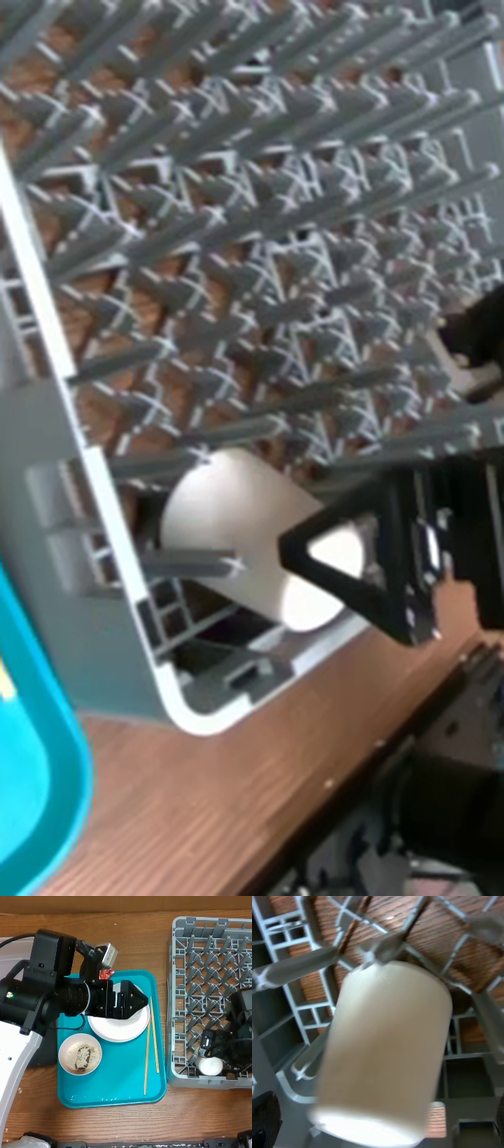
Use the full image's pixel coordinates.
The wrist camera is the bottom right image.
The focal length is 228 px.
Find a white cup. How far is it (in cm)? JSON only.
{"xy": [383, 1042], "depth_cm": 10.9}
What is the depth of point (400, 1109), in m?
0.100
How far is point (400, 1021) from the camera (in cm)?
11.4
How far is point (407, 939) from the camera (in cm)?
16.5
